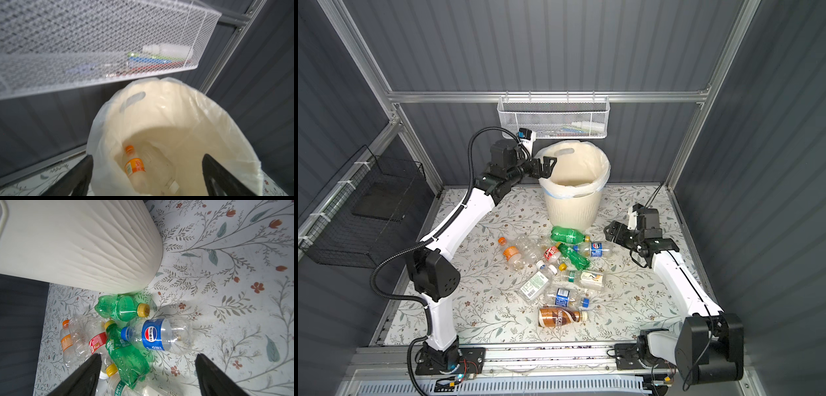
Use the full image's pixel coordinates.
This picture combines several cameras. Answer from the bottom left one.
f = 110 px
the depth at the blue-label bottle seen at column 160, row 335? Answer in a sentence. Looking through the camera, the blue-label bottle seen at column 160, row 335 is about 0.195 m away.
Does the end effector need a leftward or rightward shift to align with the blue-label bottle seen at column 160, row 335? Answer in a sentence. To reach the blue-label bottle seen at column 160, row 335, the hand has to go right.
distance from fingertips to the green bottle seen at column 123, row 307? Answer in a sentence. From the end effector fingertips to the green bottle seen at column 123, row 307 it is 0.178 m.
